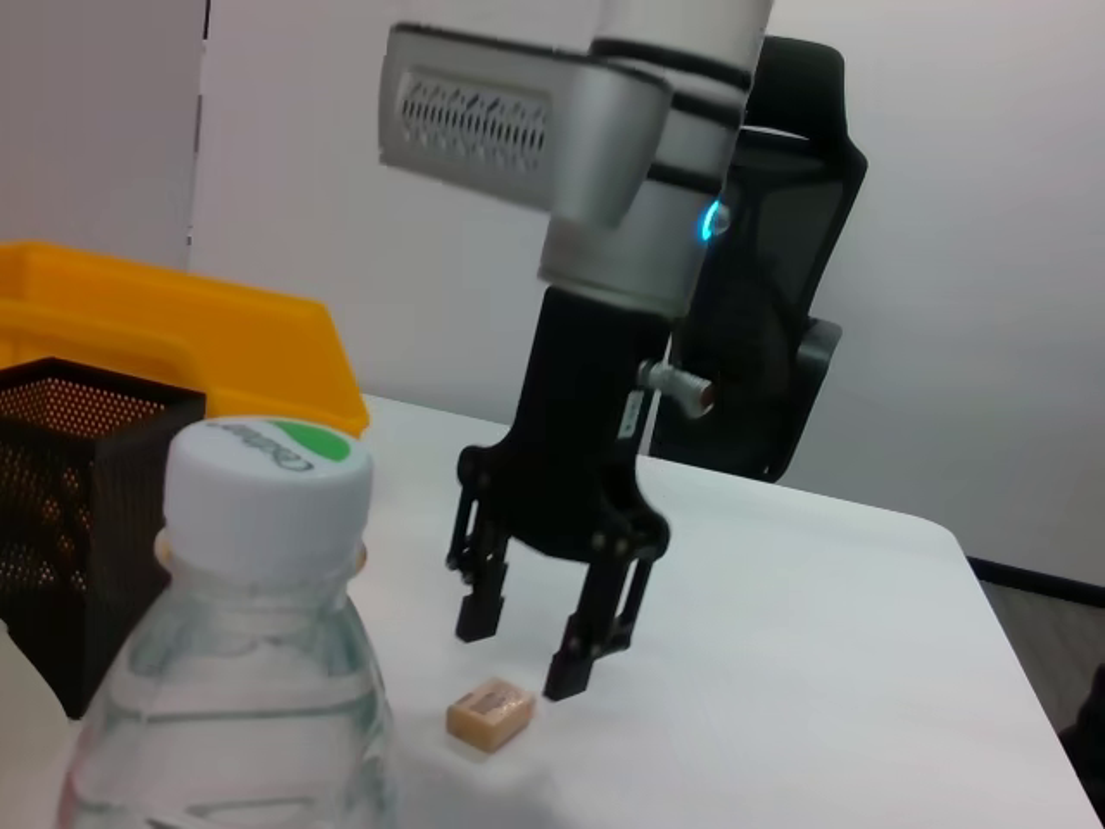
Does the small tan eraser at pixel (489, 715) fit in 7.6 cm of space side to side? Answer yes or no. Yes
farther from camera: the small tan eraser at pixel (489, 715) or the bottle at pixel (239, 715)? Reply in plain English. Given the small tan eraser at pixel (489, 715) and the bottle at pixel (239, 715), the farther one from the lens is the small tan eraser.
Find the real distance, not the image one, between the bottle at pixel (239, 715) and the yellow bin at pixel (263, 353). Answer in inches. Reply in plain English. The real-world distance between the bottle at pixel (239, 715) and the yellow bin at pixel (263, 353) is approximately 17.1 in.
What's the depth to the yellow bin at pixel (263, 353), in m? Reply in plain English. The yellow bin at pixel (263, 353) is at a depth of 0.579 m.
